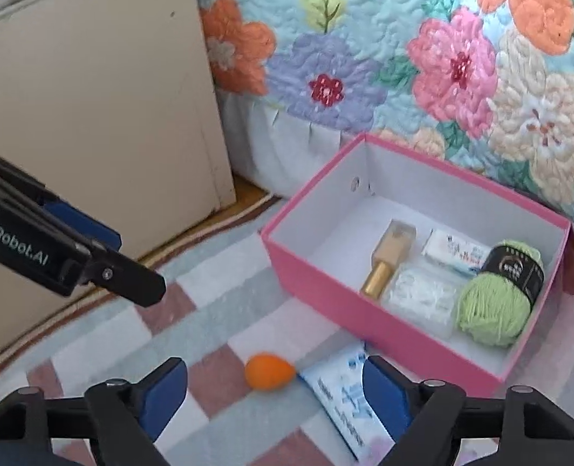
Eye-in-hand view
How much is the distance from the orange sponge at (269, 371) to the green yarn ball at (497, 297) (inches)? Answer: As the crow flies, the orange sponge at (269, 371) to the green yarn ball at (497, 297) is 9.5 in.
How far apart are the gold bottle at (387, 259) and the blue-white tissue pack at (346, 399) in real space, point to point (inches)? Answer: In the real scene, the gold bottle at (387, 259) and the blue-white tissue pack at (346, 399) are separated by 6.6 in, point to point.
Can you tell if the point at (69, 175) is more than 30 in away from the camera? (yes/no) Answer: No
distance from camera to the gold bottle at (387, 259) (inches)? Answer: The distance from the camera to the gold bottle at (387, 259) comes out to 17.8 in.
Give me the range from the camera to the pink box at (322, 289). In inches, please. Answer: The pink box at (322, 289) has a depth from the camera of 15.7 in.
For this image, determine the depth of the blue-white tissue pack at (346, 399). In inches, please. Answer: The blue-white tissue pack at (346, 399) lies at roughly 14.4 in from the camera.
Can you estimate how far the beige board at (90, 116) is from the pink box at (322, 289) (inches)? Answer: The distance from the pink box at (322, 289) to the beige board at (90, 116) is 12.7 in.
